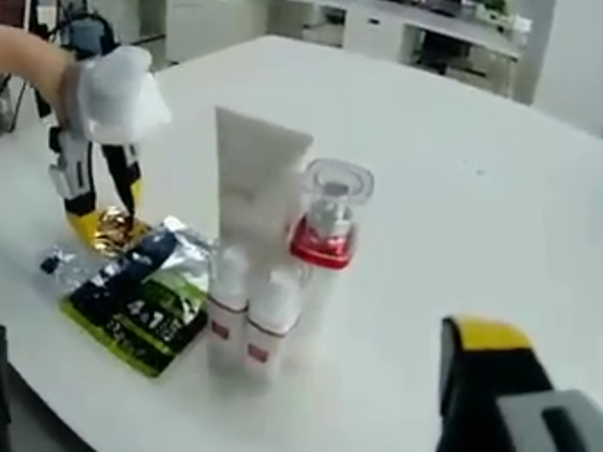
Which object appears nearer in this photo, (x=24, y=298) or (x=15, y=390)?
(x=15, y=390)

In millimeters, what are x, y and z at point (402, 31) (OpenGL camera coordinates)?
(693, 1175, -2096)

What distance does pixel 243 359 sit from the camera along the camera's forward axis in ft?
0.83

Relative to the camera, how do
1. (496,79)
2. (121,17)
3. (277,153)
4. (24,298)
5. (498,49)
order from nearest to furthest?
1. (277,153)
2. (24,298)
3. (498,49)
4. (496,79)
5. (121,17)

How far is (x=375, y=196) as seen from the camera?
49.1 cm

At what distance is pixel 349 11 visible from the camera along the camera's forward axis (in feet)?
7.00

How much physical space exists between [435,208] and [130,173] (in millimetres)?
379

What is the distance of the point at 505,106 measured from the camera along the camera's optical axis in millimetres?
908

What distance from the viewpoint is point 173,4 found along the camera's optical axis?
99.69 inches

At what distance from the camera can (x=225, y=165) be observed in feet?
0.71

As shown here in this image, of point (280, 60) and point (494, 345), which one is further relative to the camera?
point (280, 60)

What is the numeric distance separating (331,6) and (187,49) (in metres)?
1.26

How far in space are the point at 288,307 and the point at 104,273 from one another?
20.3 centimetres

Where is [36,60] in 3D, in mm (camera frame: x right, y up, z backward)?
(-201, 124, -217)

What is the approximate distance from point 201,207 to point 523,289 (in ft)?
1.29

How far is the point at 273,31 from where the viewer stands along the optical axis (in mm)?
2843

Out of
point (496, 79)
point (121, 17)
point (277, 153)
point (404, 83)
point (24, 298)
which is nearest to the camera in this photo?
point (277, 153)

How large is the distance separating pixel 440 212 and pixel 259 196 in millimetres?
337

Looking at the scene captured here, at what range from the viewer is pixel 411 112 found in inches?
29.54

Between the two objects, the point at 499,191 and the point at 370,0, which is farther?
the point at 370,0

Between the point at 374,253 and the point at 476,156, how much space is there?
1.179 feet

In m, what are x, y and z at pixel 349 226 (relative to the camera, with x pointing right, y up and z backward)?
(0.027, -0.001, -0.213)

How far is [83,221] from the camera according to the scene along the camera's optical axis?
30.5cm
